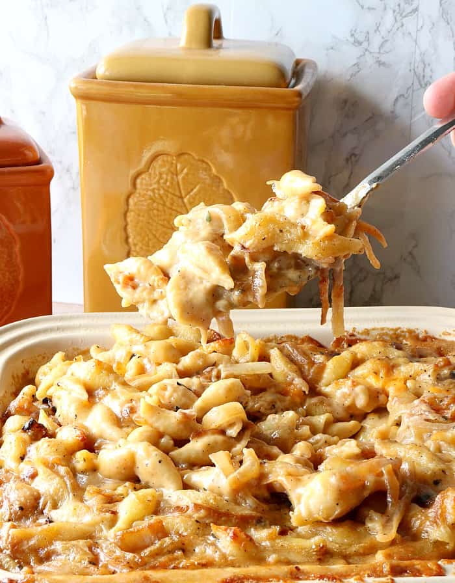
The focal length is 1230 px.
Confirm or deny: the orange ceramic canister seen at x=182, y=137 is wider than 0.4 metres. No
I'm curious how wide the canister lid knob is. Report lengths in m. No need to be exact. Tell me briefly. Around 0.03 metres, I'd say.
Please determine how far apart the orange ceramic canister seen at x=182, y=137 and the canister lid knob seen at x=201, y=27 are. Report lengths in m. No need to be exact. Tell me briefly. roughly 0.07 metres
